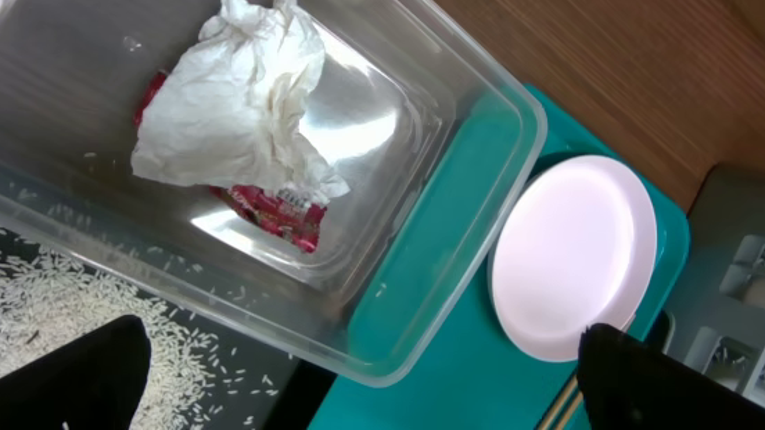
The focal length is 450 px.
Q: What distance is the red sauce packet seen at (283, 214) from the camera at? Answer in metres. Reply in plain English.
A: The red sauce packet seen at (283, 214) has a depth from the camera of 0.275 metres.
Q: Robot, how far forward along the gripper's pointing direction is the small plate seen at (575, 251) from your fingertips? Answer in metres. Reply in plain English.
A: Measured along the approach axis, the fingertips are short of the small plate by 0.275 metres.
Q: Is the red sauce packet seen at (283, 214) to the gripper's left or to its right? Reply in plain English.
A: The lateral correction needed for the red sauce packet seen at (283, 214) is to the left.
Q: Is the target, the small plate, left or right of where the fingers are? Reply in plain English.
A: To line up with the small plate, the gripper must shift right.
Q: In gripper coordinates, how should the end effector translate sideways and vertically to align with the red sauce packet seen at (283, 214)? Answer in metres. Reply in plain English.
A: The sideways and vertical offset from the gripper's axis to the red sauce packet seen at (283, 214) is 0.051 metres left and 0.067 metres down.
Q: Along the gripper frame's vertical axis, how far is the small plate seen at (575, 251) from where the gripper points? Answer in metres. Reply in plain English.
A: In the gripper frame, the vertical correction needed to align with the small plate seen at (575, 251) is 0.170 metres down.
